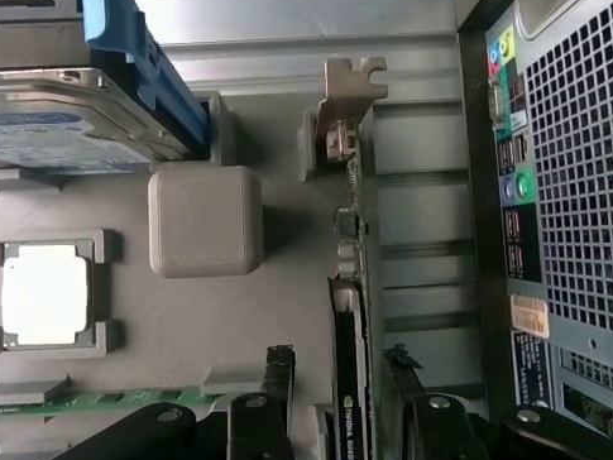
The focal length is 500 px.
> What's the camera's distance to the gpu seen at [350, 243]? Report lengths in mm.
From where the picture was taken, the gpu seen at [350, 243] is about 200 millimetres away.
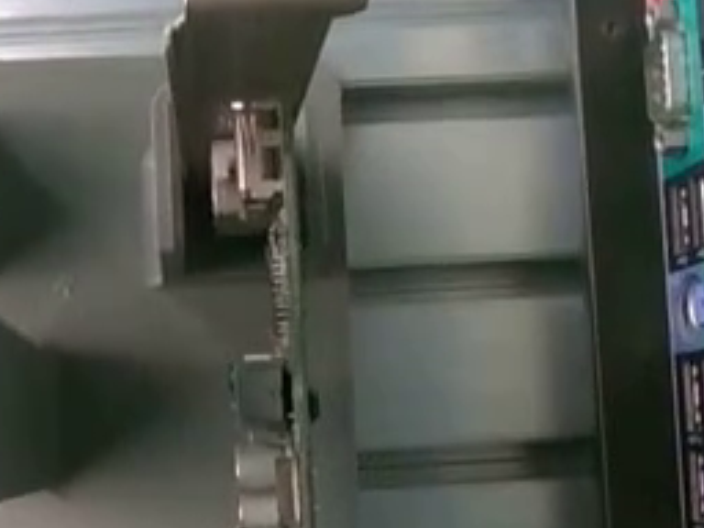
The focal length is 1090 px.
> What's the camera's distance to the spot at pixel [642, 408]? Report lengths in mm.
From where the picture was taken, the spot at pixel [642, 408] is about 225 millimetres away.
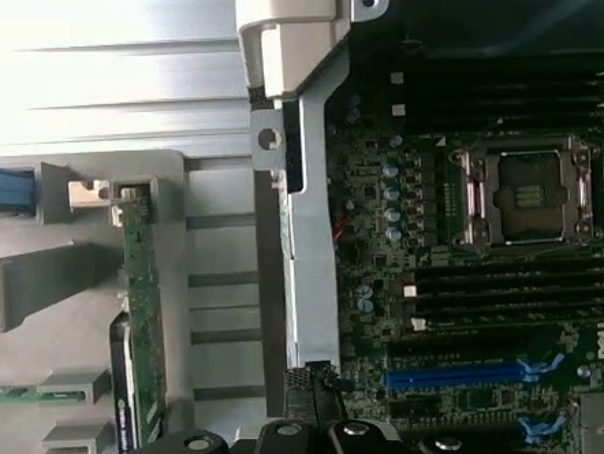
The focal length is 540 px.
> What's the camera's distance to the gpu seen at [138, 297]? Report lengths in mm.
From where the picture was taken, the gpu seen at [138, 297] is about 297 millimetres away.
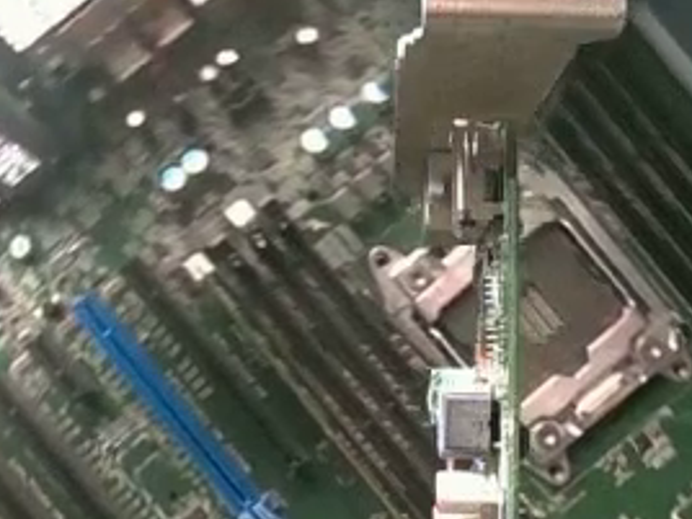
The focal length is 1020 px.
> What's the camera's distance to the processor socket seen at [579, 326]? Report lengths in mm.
From where the picture was taken, the processor socket seen at [579, 326] is about 345 millimetres away.
